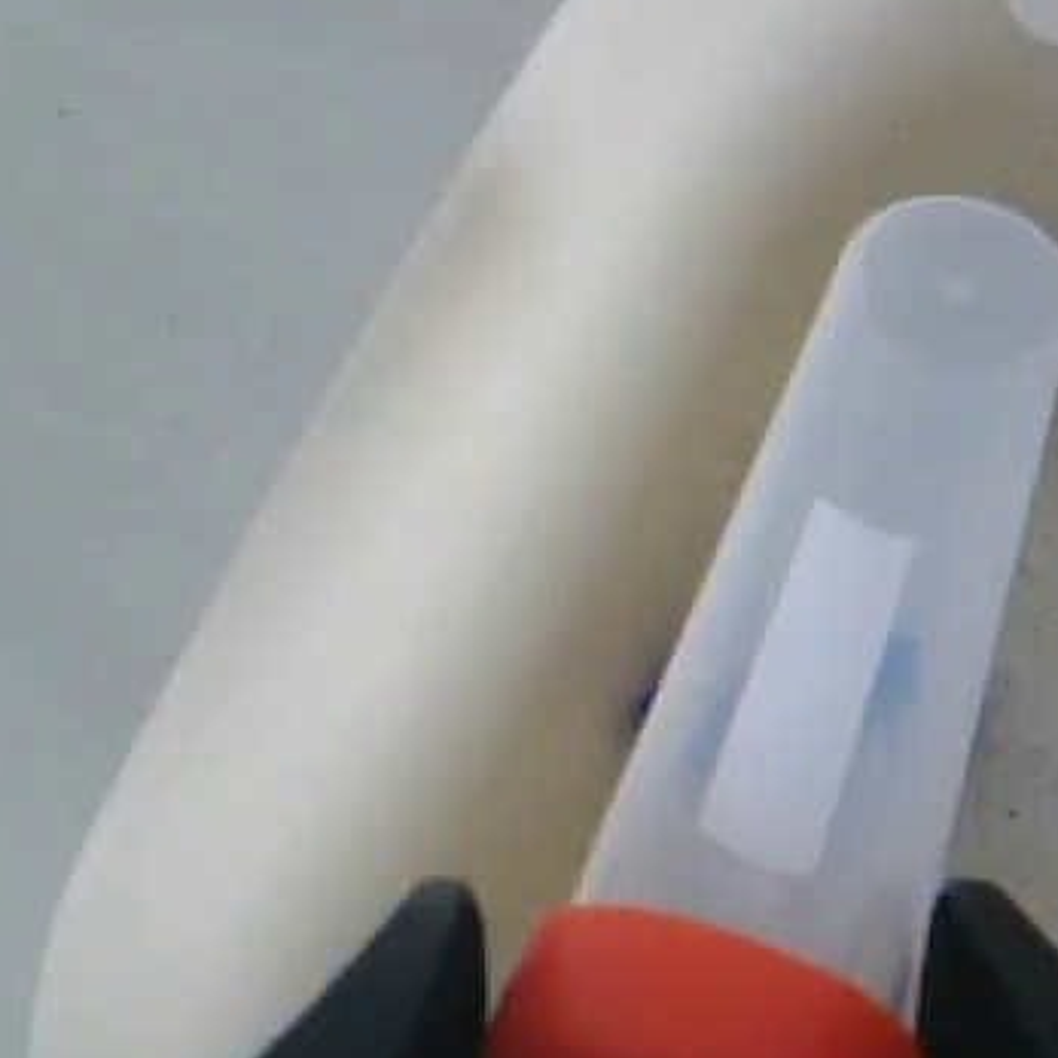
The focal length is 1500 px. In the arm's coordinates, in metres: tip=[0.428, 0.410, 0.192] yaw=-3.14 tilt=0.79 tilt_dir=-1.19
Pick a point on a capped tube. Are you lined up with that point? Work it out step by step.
Capped tube: pixel (852, 593)
Where the gripper would land if lowered straight down: (704, 988)
Offset right in the picture: about 0.011 m
Offset up in the picture: about 0.036 m
Picture right, in the arm's axes = (cos(yaw), sin(yaw)) = (cos(-3.14), sin(-3.14)) = (-1.000, -0.002)
Picture up, in the arm's axes = (-sin(yaw), cos(yaw)) = (0.002, -1.000)
Move = offset right * picture right + offset up * picture up = 0.011 * (-1.000, -0.002) + 0.036 * (0.002, -1.000) = (-0.011, -0.036) m
Target = tip + move = (0.428, 0.410) + (-0.011, -0.036) = (0.417, 0.374) m
Distance to move = sqrt((-0.011)^2 + (-0.036)^2) = 0.038 m
Lined up (within 0.02 m)? 0.038 >= 0.02, so no
